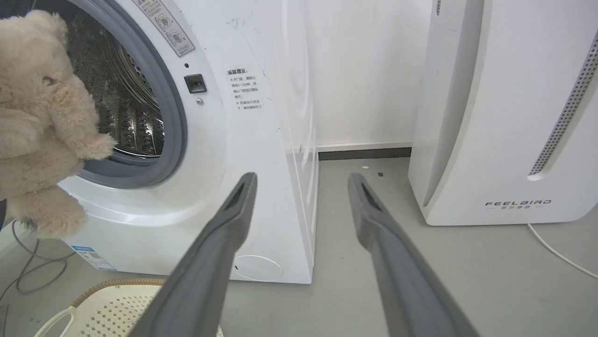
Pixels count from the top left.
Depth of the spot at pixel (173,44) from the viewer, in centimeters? 26
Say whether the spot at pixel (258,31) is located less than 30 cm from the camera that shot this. yes
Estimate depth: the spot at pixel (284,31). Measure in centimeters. 34
